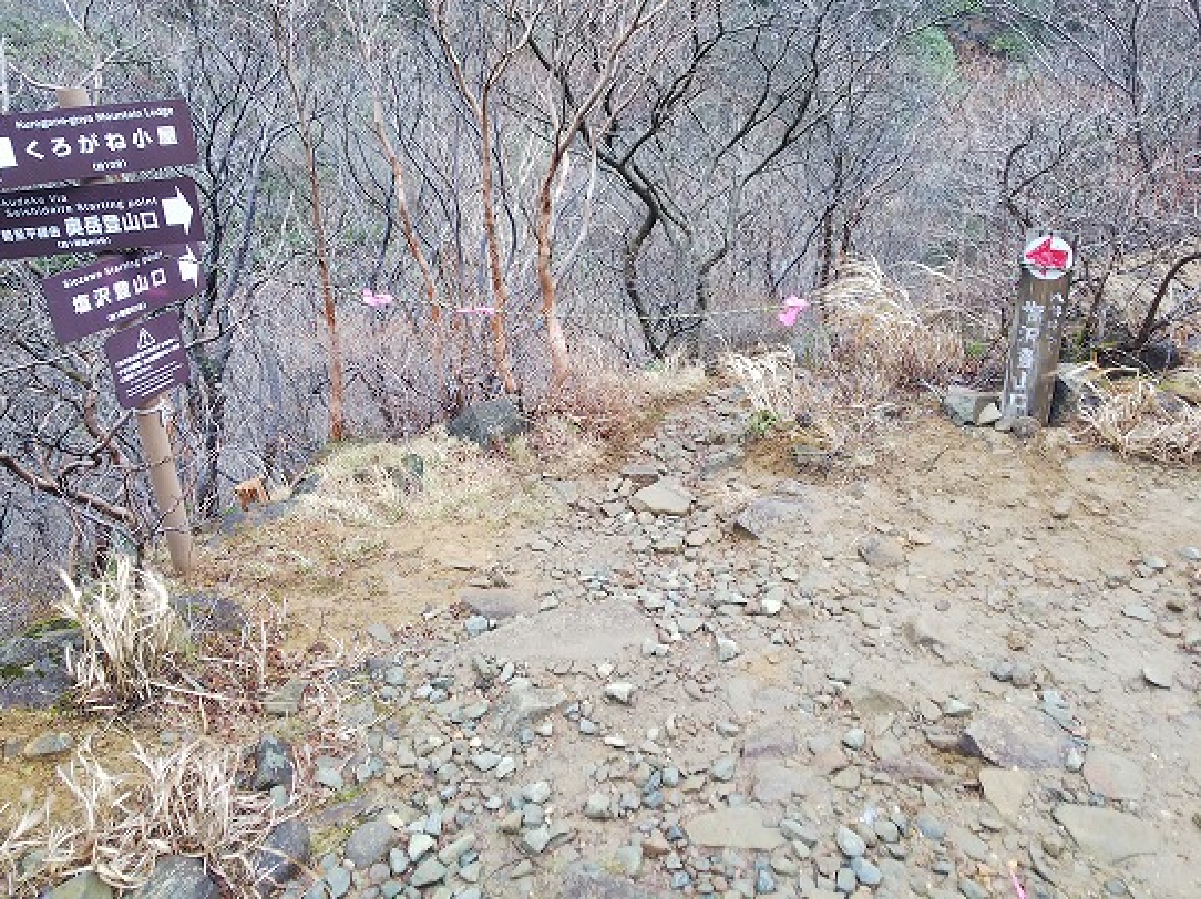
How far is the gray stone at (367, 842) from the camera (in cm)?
248.8
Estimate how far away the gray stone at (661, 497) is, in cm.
447.7
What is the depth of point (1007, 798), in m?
2.523
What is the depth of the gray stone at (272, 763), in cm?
267.0
